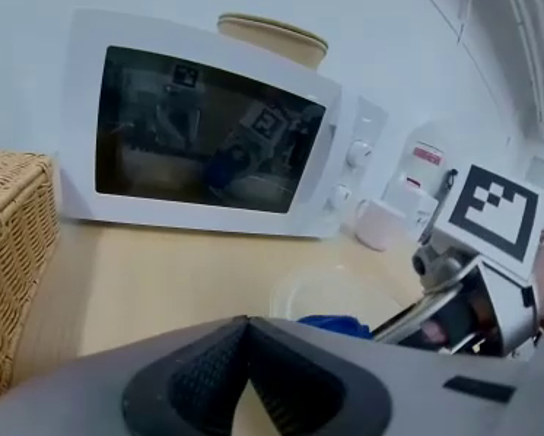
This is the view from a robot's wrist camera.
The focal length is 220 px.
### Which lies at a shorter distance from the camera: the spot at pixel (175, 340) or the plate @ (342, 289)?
Of the spot at pixel (175, 340) and the plate @ (342, 289), the one in front from the camera's view is the spot at pixel (175, 340).

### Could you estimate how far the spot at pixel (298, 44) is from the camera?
The camera is separated from the spot at pixel (298, 44) by 25.3 cm.

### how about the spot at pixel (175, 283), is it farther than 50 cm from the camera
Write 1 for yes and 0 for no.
0

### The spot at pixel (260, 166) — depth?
From the lens, the spot at pixel (260, 166) is about 29.0 cm away.

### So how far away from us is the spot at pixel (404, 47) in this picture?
The spot at pixel (404, 47) has a depth from the camera of 108.4 cm.

